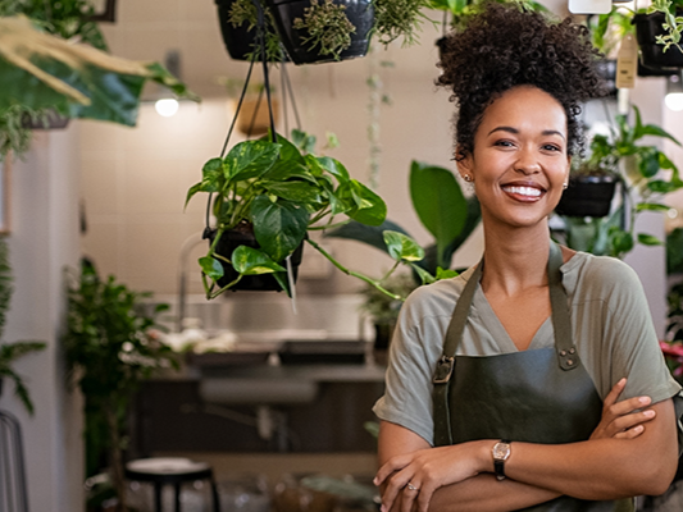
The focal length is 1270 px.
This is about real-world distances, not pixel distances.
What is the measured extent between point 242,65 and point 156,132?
0.51 metres

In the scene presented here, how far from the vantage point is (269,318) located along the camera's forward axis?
5997 mm

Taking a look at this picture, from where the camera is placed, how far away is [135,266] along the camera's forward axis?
5.98 m

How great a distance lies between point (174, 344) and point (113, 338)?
3.60 ft

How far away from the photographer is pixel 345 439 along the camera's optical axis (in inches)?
212

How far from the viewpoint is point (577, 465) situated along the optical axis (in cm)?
156

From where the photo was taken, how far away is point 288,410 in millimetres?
5359

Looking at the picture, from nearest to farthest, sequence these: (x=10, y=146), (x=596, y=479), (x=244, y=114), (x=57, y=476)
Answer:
(x=596, y=479), (x=10, y=146), (x=57, y=476), (x=244, y=114)

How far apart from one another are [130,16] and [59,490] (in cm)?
252

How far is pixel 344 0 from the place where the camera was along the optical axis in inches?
67.5

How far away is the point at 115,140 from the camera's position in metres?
5.92

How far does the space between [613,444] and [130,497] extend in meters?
3.54

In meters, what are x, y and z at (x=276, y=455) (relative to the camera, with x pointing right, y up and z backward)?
(-0.28, -0.85, -5.43)

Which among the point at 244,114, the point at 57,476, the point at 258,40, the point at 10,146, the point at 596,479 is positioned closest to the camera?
the point at 596,479

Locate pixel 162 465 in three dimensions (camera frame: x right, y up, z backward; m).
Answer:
(-0.66, -0.77, -4.64)

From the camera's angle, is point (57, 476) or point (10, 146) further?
point (57, 476)

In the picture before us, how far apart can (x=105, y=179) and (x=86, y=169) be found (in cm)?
10

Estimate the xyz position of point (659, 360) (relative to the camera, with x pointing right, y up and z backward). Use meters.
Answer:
(0.40, -0.13, -1.60)

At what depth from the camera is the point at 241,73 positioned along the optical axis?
582 cm

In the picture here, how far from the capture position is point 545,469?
1571 millimetres

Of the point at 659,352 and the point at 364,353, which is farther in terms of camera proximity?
the point at 364,353

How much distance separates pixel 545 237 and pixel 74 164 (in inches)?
121

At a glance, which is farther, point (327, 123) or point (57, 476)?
point (327, 123)
